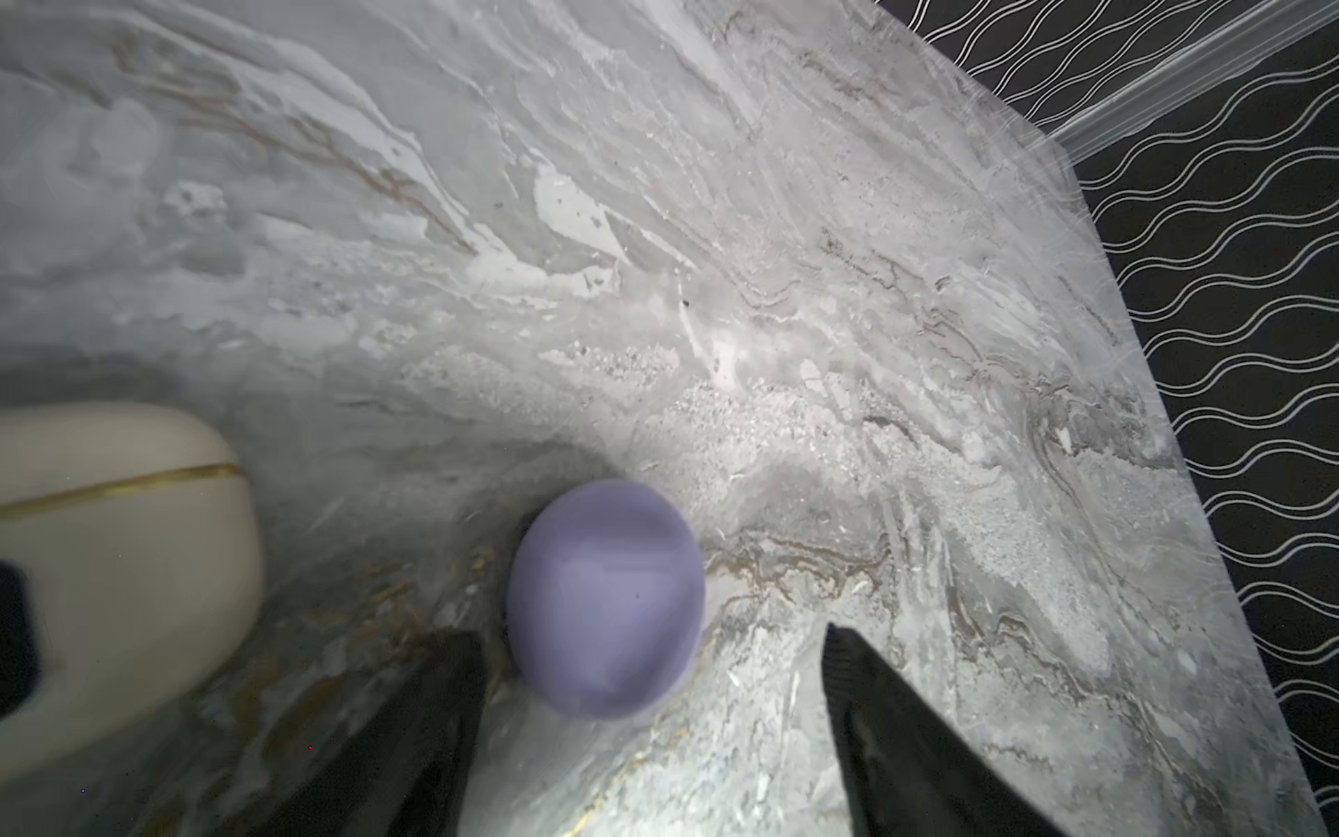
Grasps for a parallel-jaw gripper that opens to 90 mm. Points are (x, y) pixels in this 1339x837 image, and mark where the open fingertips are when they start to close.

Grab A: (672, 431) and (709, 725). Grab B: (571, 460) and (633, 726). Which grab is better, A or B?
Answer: B

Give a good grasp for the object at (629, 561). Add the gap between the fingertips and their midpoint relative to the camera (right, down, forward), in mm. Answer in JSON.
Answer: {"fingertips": [[577, 767], [616, 446]], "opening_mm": 70, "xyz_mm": [-15, 46, 118]}

